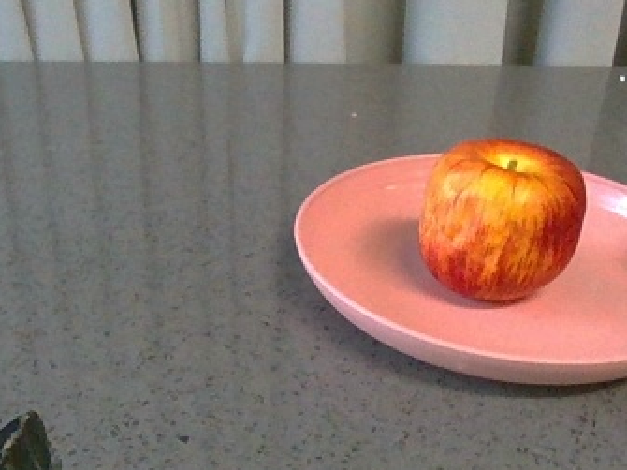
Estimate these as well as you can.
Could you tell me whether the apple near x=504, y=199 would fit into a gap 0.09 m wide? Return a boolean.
true
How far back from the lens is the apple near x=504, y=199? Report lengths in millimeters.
approximately 300 mm
